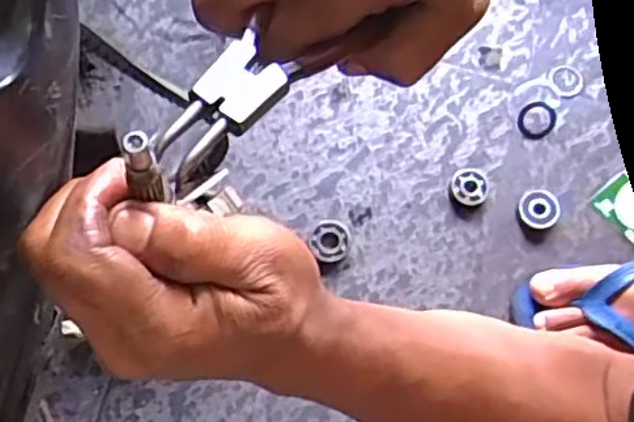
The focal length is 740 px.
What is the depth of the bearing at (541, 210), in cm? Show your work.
Edges: (517, 210), (561, 210)
Actual size ≈ 4.1 cm
Apparent size = 561 - 517 = 44 px
Distance from the camera = focal length · actual size / apparent size = 740 · 4.1 / 44 = 69.0 cm
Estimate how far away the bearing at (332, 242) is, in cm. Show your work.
Edges: (329, 219), (329, 265)
Actual size ≈ 4.3 cm
Apparent size = 265 - 219 = 46 px
Distance from the camera = focal length · actual size / apparent size = 740 · 4.3 / 46 = 69.2 cm
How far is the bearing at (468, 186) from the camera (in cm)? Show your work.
Edges: (468, 168), (468, 209)
Actual size ≈ 3.9 cm
Apparent size = 209 - 168 = 41 px
Distance from the camera = focal length · actual size / apparent size = 740 · 3.9 / 41 = 70.4 cm
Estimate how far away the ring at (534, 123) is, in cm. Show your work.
Edges: (536, 100), (536, 141)
Actual size ≈ 3.9 cm
Apparent size = 141 - 100 = 41 px
Distance from the camera = focal length · actual size / apparent size = 740 · 3.9 / 41 = 70.4 cm
